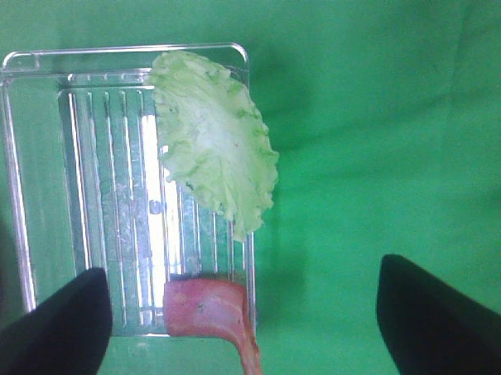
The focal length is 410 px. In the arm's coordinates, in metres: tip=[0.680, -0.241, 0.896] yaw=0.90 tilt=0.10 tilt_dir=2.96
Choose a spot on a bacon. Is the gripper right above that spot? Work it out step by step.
Bacon: pixel (201, 306)
Spot straight below the gripper: (240, 197)
Error right in the image ~ -0.026 m
Error up in the image ~ -0.095 m
Image right, in the arm's axes = (cos(yaw), sin(yaw)) = (cos(0.90), sin(0.90)) = (0.622, 0.783)
Image up, in the arm's axes = (-sin(yaw), cos(yaw)) = (-0.783, 0.622)
Move = error right * image right + error up * image up = -0.026 * (0.622, 0.783) + (-0.095) * (-0.783, 0.622) = (0.058, -0.079) m
Target = tip + move = (0.680, -0.241) + (0.058, -0.079) = (0.738, -0.320) m
Length of the move = sqrt(0.058**2 + (-0.079)**2) = 0.098 m
Lined up (within 0.02 m)? 0.098 >= 0.02, so no
